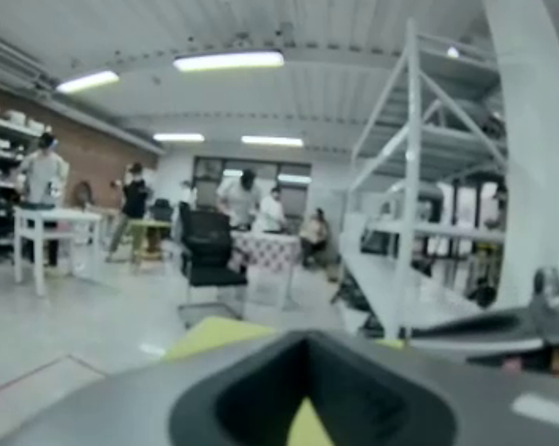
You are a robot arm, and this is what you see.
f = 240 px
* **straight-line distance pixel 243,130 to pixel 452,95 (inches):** 148.9
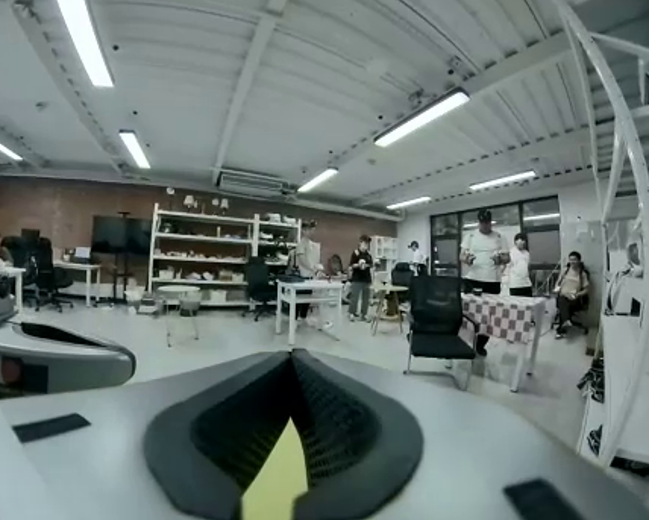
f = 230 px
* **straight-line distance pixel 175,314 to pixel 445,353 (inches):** 148.6
